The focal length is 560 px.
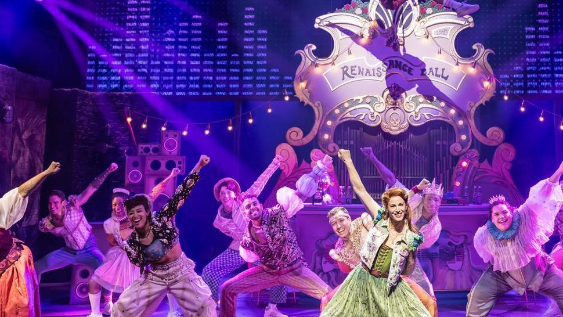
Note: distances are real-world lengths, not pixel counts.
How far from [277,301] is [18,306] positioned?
2.86 m

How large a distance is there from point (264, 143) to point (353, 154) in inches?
58.4

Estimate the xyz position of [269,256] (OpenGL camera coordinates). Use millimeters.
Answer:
(-88, -958, -5759)

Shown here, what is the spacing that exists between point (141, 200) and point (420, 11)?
547 cm

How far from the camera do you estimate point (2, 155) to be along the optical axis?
8143 millimetres

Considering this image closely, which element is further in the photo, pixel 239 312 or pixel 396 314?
pixel 239 312

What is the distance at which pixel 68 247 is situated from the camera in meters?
7.27

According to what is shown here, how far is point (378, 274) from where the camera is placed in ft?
14.0

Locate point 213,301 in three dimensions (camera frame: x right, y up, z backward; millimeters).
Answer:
(-515, -1147, -4875)

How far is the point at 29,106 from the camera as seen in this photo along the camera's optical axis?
864cm

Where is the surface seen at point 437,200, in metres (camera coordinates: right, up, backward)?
(1.43, -0.39, -4.98)

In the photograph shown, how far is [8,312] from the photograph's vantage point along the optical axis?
16.8 feet

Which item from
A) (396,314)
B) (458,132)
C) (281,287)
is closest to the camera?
(396,314)

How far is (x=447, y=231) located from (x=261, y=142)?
339 cm

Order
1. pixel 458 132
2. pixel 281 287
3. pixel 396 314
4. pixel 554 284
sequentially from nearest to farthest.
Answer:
pixel 396 314 → pixel 554 284 → pixel 281 287 → pixel 458 132

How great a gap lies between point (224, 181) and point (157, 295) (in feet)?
6.21

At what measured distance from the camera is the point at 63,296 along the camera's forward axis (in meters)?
8.75

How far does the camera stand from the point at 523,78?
27.2 ft

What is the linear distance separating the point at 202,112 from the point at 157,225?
187 inches

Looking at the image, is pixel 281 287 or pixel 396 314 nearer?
pixel 396 314

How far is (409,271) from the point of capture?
429 centimetres

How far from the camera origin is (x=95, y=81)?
961 cm

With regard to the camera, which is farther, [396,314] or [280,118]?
[280,118]
